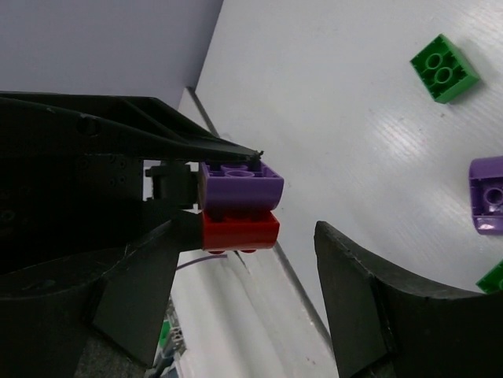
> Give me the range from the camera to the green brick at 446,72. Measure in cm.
26.0
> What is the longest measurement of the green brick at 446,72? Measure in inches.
2.0
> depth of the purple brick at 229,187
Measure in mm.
126
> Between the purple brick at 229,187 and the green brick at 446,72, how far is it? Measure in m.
0.238
